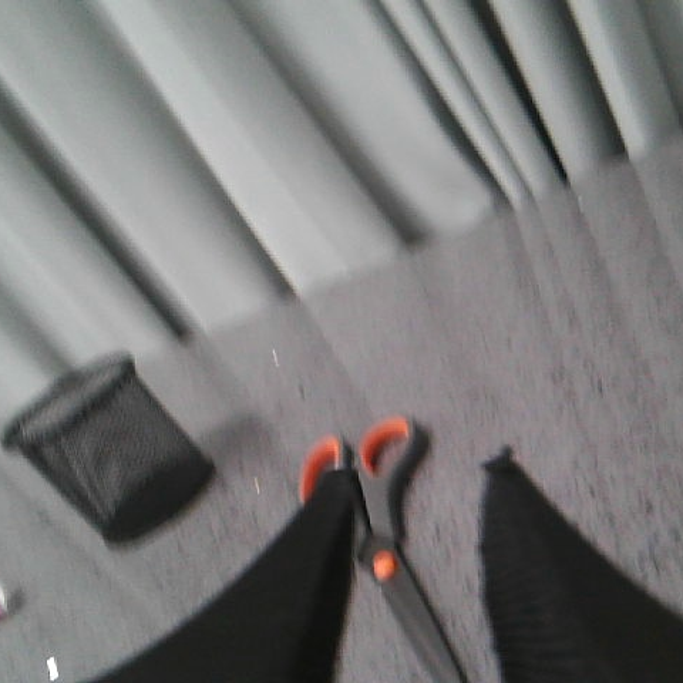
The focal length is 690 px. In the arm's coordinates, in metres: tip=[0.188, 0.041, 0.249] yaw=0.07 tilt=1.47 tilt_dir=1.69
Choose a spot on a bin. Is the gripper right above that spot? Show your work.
Bin: at (104, 444)
Spot straight below the gripper: below the picture
Gap right in the picture: about -0.250 m
Gap up in the picture: about 0.260 m
Picture right, in the arm's axes = (cos(yaw), sin(yaw)) = (cos(0.07), sin(0.07)) = (0.998, 0.070)
Picture up, in the arm's axes = (-sin(yaw), cos(yaw)) = (-0.070, 0.998)
Move = gap right * picture right + gap up * picture up = -0.250 * (0.998, 0.070) + 0.260 * (-0.070, 0.998) = (-0.268, 0.242) m
Target = tip + move = (0.188, 0.041) + (-0.268, 0.242) = (-0.080, 0.283) m
Length of the move = sqrt((-0.268)^2 + 0.242^2) = 0.361 m
Lined up (within 0.02 m)? 0.361 >= 0.02, so no
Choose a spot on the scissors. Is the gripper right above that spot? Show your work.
Scissors: at (379, 534)
Spot straight below the gripper: below the picture
Gap right in the picture: about -0.092 m
Gap up in the picture: about 0.161 m
Picture right, in the arm's axes = (cos(yaw), sin(yaw)) = (cos(0.07), sin(0.07)) = (0.998, 0.070)
Picture up, in the arm's axes = (-sin(yaw), cos(yaw)) = (-0.070, 0.998)
Move = gap right * picture right + gap up * picture up = -0.092 * (0.998, 0.070) + 0.161 * (-0.070, 0.998) = (-0.103, 0.154) m
Target = tip + move = (0.188, 0.041) + (-0.103, 0.154) = (0.085, 0.195) m
Length of the move = sqrt((-0.103)^2 + 0.154^2) = 0.185 m
Lined up (within 0.02 m)? 0.185 >= 0.02, so no
